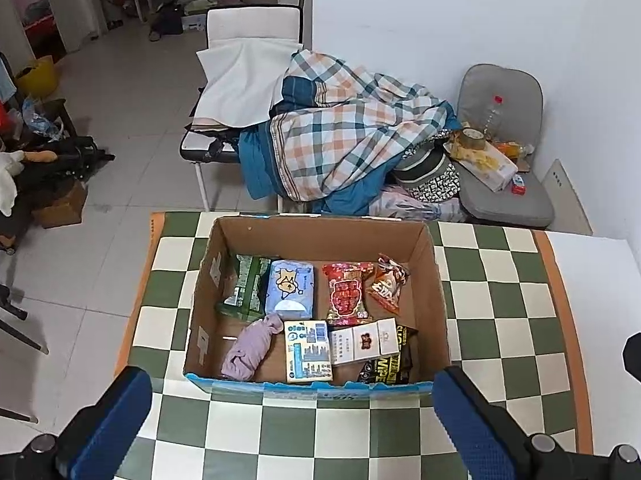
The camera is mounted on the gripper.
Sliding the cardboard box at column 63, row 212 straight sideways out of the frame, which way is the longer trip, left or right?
right
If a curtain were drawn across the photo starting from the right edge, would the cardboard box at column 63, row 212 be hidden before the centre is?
no
